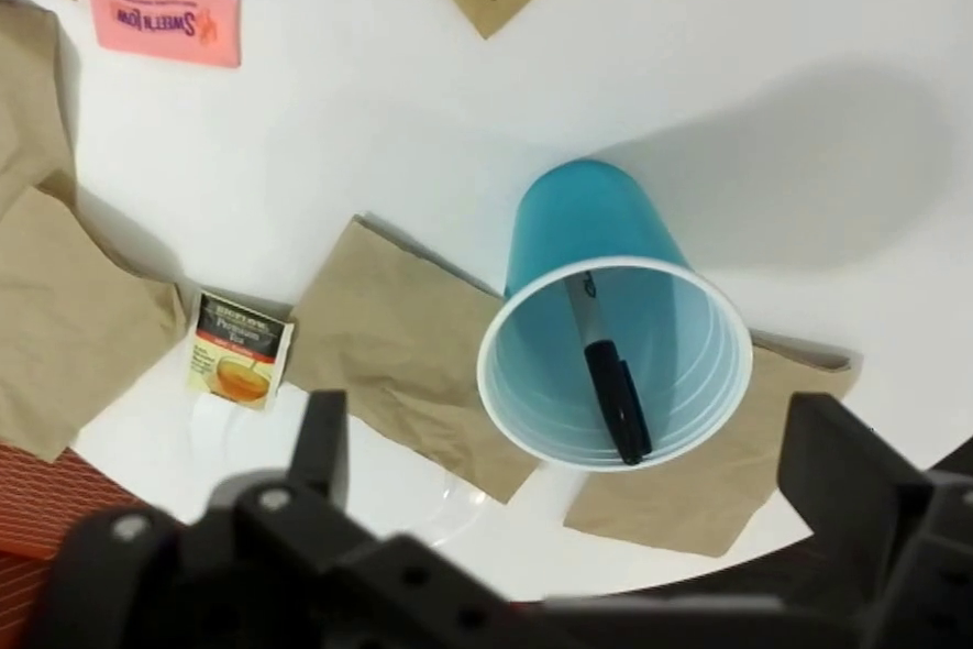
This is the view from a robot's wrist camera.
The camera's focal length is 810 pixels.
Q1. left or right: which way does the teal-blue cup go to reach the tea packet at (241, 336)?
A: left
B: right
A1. A

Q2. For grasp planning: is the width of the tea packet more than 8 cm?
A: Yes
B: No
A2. B

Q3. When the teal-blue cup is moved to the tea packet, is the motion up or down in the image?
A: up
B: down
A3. B

